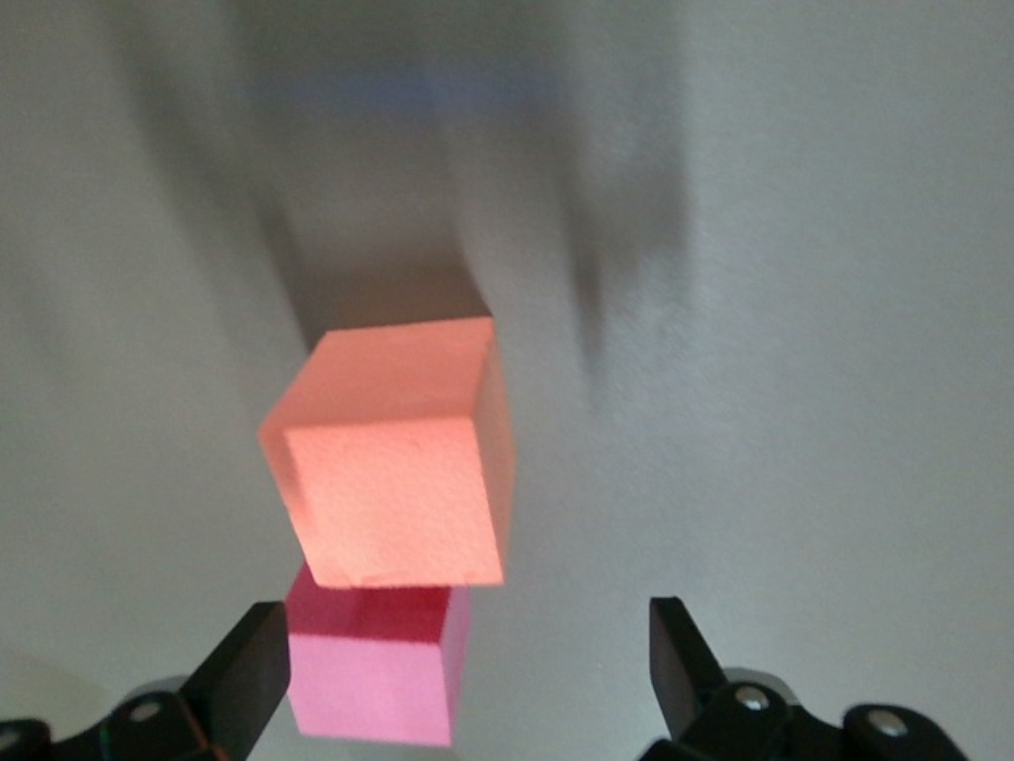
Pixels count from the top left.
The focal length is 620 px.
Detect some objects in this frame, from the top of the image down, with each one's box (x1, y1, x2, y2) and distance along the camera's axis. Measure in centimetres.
1. orange cube: [260, 317, 515, 588]; 16.1 cm
2. pink cube: [287, 564, 471, 747]; 20.8 cm

